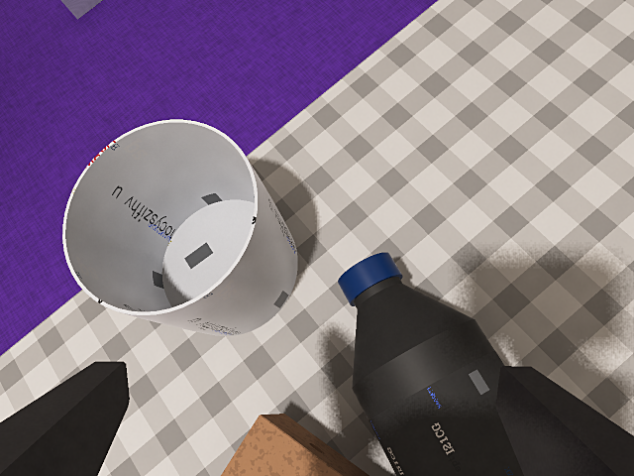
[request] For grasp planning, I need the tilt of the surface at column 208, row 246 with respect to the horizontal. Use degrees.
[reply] 0
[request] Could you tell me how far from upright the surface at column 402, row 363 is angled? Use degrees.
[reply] 78
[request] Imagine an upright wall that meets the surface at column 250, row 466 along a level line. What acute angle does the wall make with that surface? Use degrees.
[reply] 90
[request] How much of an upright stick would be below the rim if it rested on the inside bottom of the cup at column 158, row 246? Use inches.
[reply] 3
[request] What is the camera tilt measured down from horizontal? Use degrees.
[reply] 69
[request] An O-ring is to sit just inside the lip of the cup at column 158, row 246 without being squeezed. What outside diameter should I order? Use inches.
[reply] 3
